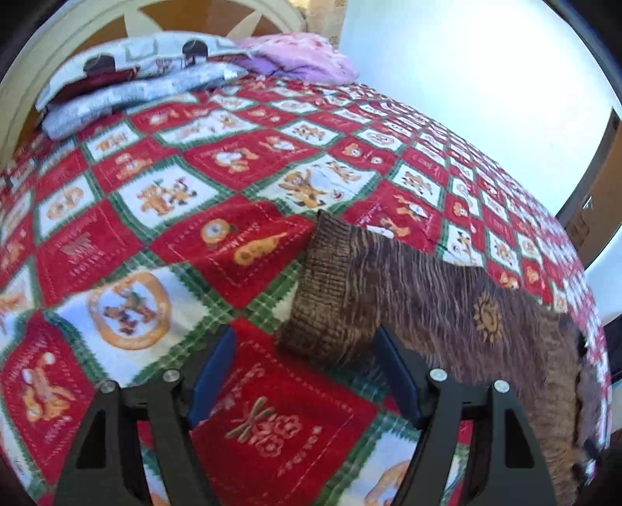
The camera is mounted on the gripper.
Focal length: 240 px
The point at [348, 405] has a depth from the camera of 0.110m.
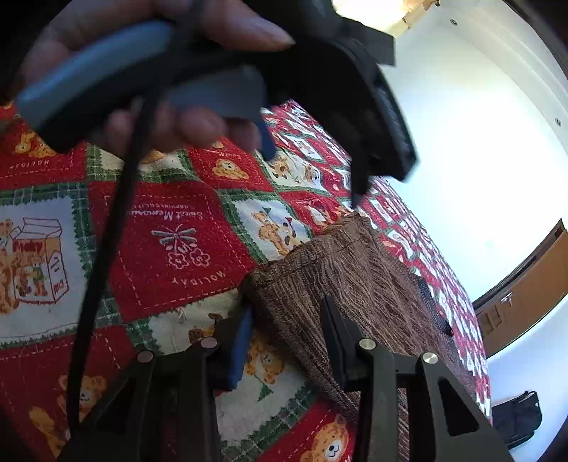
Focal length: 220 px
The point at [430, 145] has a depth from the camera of 1.690m.
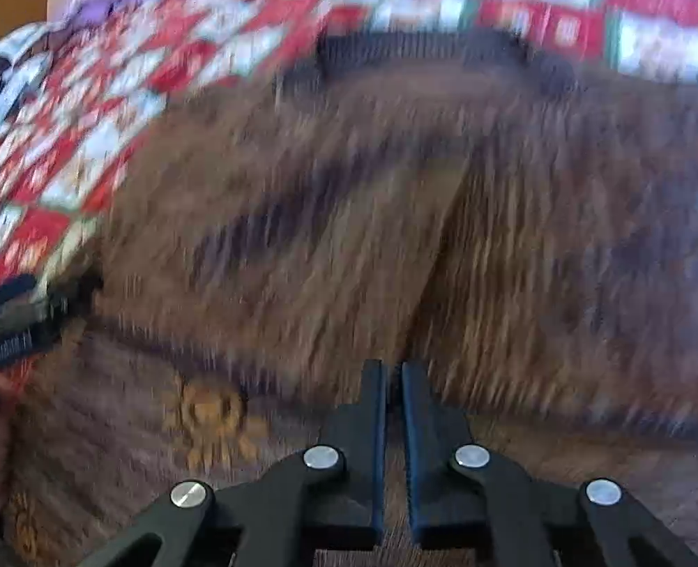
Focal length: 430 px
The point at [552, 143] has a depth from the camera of 0.173m.
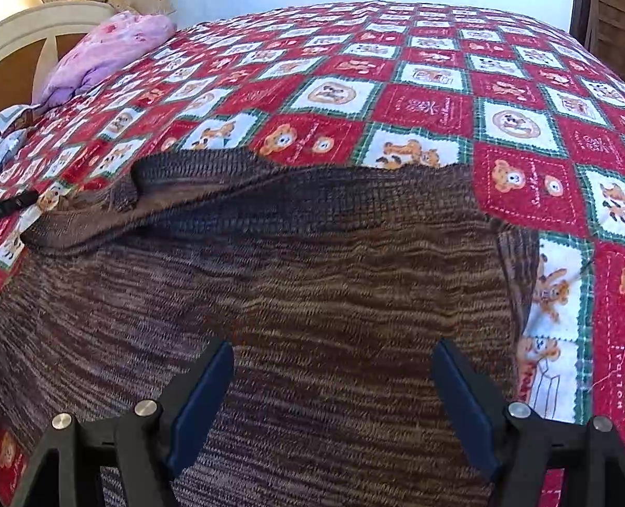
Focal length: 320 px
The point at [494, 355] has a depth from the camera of 0.108m.
